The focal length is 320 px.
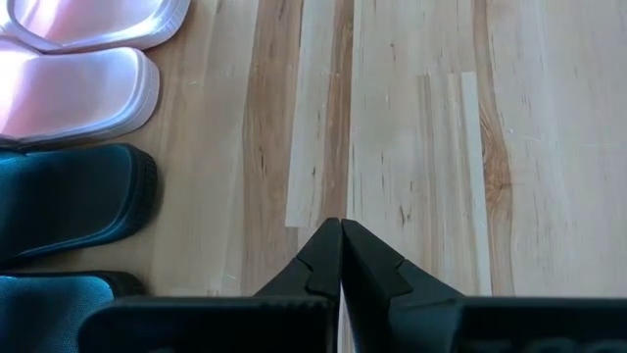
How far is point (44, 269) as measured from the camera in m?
0.269

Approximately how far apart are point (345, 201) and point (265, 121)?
0.092 metres

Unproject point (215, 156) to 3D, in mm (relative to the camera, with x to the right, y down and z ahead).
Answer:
(-82, -19, 258)

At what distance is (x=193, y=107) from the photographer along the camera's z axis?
27.6cm

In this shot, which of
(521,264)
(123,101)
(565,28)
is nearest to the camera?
(521,264)

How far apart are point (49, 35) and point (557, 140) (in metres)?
0.447

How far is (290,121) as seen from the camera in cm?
24.9

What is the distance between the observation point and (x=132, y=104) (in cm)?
26.6

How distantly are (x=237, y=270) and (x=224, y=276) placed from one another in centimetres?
1.1

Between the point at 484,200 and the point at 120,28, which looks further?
the point at 120,28

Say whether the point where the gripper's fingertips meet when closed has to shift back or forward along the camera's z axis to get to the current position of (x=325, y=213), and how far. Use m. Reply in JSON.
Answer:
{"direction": "forward", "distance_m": 0.114}

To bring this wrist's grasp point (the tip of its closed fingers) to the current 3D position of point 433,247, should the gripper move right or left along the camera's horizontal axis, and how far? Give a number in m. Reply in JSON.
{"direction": "right", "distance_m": 0.064}

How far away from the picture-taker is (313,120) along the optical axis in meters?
0.244

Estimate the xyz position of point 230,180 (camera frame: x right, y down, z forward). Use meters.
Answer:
(-0.067, 0.001, 0.248)

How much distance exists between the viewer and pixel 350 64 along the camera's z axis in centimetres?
24.9

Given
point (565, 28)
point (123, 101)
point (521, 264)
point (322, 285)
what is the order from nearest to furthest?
point (322, 285), point (521, 264), point (565, 28), point (123, 101)

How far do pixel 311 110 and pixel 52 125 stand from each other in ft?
0.779

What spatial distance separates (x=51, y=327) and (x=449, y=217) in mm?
296

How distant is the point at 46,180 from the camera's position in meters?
0.268

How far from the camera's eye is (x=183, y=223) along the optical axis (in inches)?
9.79

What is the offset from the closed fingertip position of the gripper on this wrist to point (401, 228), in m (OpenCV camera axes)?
(0.046, 0.013, 0.099)

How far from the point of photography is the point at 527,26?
8.73 inches

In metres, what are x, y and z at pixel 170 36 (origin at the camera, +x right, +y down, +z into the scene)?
(-0.136, -0.134, 0.295)

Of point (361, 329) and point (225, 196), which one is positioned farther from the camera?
point (225, 196)

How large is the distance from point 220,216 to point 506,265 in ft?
0.643

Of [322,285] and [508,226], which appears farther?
[508,226]

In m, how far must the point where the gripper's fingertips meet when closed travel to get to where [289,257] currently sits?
0.121
